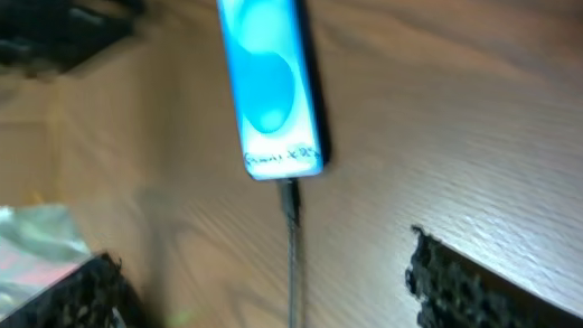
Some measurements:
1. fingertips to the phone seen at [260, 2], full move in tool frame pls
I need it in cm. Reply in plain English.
Move the gripper 0.6 cm right, 5.8 cm up and 17.8 cm forward.
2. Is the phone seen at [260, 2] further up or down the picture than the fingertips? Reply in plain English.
The phone seen at [260, 2] is further up in the picture.
